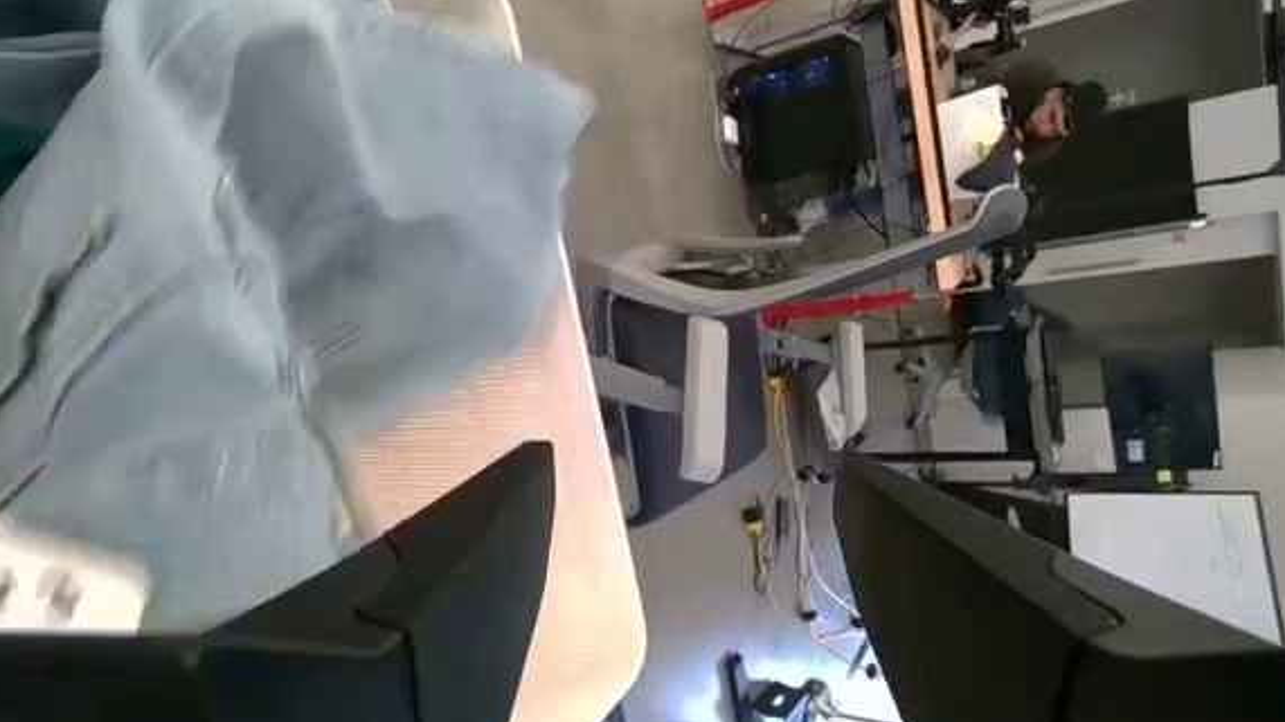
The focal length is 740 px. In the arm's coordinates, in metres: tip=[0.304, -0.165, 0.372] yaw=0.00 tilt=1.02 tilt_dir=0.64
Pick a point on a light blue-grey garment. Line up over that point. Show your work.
Light blue-grey garment: at (262, 257)
Going straight down, the gripper lands at: (127, 488)
Offset right in the picture ~ 0.026 m
Offset up in the picture ~ 0.083 m
Picture right, in the arm's axes = (cos(yaw), sin(yaw)) = (cos(0.00), sin(0.00)) = (1.000, 0.000)
Picture up, in the arm's axes = (-sin(yaw), cos(yaw)) = (0.000, 1.000)
Move = offset right * picture right + offset up * picture up = 0.026 * (1.000, 0.000) + 0.083 * (0.000, 1.000) = (0.026, 0.083) m
New position = tip + move = (0.304, -0.165) + (0.026, 0.083) = (0.330, -0.082) m
Distance to move = sqrt(0.026**2 + 0.083**2) = 0.087 m
Already lined up (within 0.02 m)? 0.087 >= 0.02, so no
